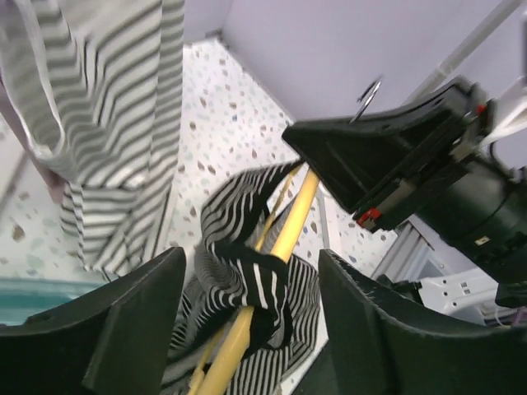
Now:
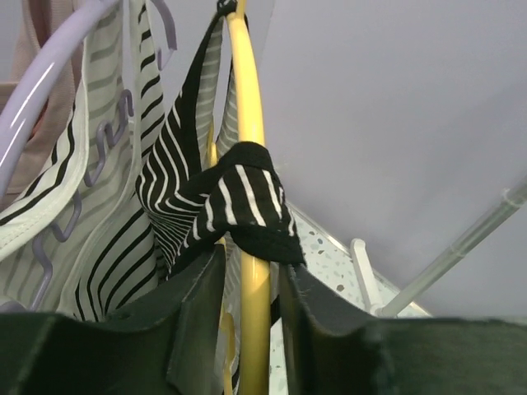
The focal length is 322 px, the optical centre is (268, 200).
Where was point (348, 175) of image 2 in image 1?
[322, 64]
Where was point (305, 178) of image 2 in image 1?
[282, 64]
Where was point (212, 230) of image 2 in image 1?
moved
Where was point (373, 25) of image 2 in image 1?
out of view
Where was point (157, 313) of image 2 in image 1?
on the gripper
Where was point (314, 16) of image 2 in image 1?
out of view
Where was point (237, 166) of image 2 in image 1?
moved
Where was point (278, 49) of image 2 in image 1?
out of view
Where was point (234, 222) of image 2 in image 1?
moved
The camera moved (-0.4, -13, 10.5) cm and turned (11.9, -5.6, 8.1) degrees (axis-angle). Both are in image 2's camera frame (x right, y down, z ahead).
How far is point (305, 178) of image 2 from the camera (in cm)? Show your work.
Match in image 1: (282, 64)
Lens distortion: small
Without the rotation = (282, 64) rotated by (-11.9, 5.6, -8.1) degrees = (298, 134)
Parallax in y = 134 - 178 = -44 px
Pixels from centre = 134 - 200 = -66 px
Depth = (focal length · move down - pixels from centre · move ahead) / parallax = (322 · (-13) - (-66) · 10.5) / (-44) = (-4186 - (-693)) / (-44) = -3493 / (-44) = 79.4 cm
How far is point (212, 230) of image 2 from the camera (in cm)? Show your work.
Match in image 1: it moved, so can't triangulate
Depth by eye ≈ 12.1 cm
